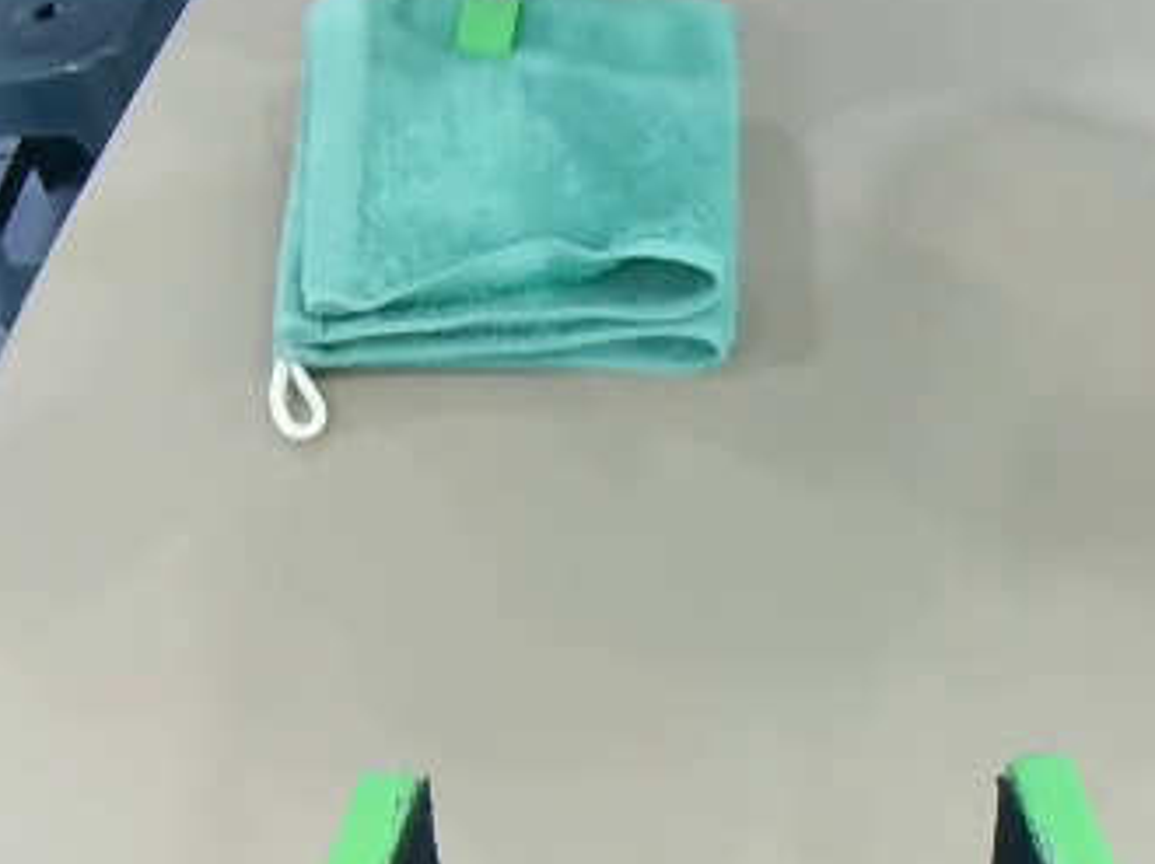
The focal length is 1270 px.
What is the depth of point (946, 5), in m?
0.59
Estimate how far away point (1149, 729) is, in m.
0.39
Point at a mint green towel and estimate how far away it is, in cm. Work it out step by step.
Position in the image: (523, 208)
Opposite edges: (288, 209), (736, 209)
Size in the image = 736 − 288 = 448 px
Physical size ≈ 16.7 cm
Depth = focal length × physical size ÷ size in the image = 1270 × 16.7 ÷ 448 = 47.3 cm
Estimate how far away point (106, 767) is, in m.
0.36
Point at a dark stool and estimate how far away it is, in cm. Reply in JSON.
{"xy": [47, 50], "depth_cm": 123.4}
